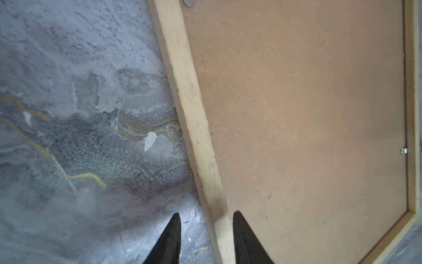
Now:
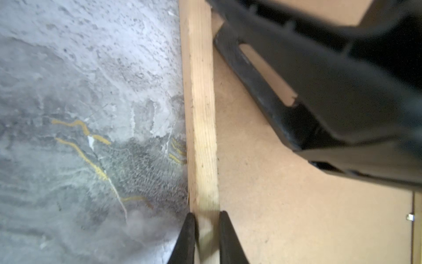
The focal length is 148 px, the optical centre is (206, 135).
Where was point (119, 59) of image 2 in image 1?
[51, 28]
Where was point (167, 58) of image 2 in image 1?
[109, 27]
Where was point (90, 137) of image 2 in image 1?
[25, 113]
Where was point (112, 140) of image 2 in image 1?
[52, 116]
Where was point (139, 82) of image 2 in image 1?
[78, 53]
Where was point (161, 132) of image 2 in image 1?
[108, 107]
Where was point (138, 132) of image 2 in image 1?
[82, 107]
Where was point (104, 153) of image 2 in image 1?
[44, 129]
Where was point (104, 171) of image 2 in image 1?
[46, 148]
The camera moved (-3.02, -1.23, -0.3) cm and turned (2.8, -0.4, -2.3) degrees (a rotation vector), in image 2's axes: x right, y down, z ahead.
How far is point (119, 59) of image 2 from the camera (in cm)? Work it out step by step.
In image 1: (51, 28)
Lens distortion: small, but non-square pixels can throw off triangulation
Depth by eye ≈ 8.7 cm
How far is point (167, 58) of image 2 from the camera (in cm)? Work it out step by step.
In image 1: (109, 27)
Lens distortion: small, but non-square pixels can throw off triangulation
Depth by eye ≈ 9.6 cm
